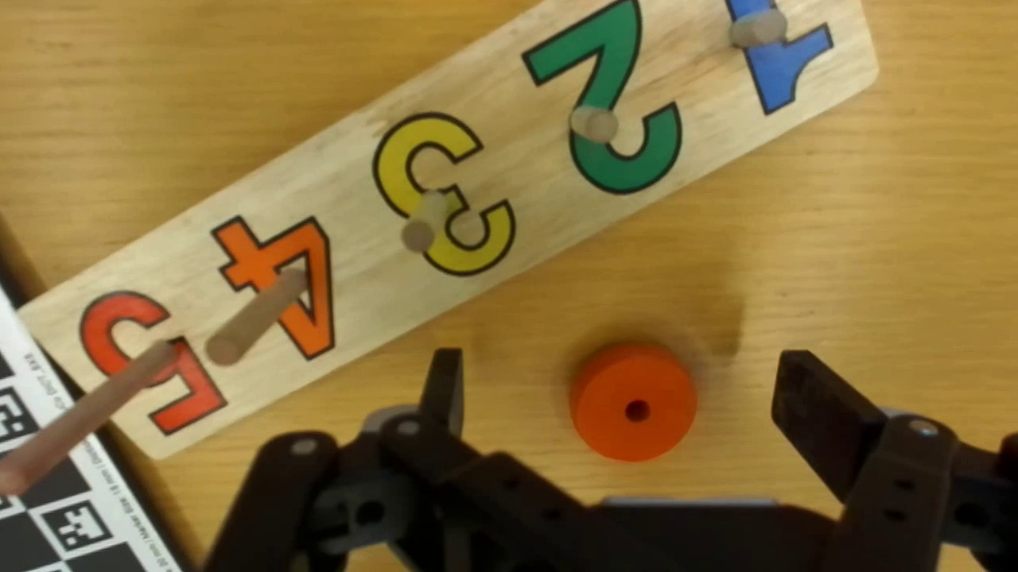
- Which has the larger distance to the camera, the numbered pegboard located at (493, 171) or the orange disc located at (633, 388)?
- My answer is the orange disc.
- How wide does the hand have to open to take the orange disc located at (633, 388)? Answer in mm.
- roughly 37 millimeters
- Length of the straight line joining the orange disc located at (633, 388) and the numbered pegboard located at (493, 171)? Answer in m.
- I'd say 0.074 meters.
